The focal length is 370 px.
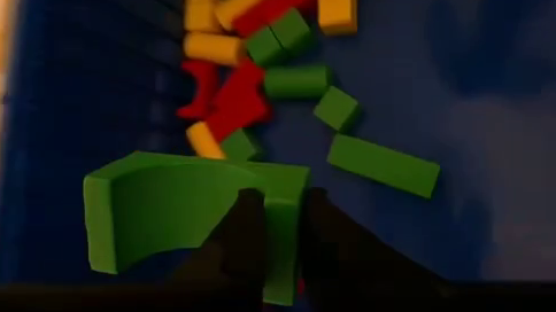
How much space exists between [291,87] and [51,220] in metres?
0.229

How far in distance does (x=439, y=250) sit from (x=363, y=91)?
15.2 cm

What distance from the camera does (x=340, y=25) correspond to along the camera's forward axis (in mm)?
341

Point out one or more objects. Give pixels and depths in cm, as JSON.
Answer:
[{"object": "green arch block", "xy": [180, 209], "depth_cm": 11.8}]

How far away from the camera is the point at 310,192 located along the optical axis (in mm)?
103

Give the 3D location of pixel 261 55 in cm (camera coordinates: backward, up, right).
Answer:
(-36.1, 9.9, -1.7)

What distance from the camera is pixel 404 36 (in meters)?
0.341

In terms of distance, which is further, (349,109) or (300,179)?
(349,109)

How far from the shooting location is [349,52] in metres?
0.359

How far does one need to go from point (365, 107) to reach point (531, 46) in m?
0.135

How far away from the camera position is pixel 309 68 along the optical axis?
1.142ft

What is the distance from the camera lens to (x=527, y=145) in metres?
0.302

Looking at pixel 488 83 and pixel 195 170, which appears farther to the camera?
pixel 488 83

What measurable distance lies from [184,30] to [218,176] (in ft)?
1.063

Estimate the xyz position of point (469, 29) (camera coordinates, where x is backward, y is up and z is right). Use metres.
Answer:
(-0.321, 0.108, 0.161)

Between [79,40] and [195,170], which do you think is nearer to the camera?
[195,170]

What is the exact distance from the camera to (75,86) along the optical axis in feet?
0.903

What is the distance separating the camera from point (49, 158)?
0.259m
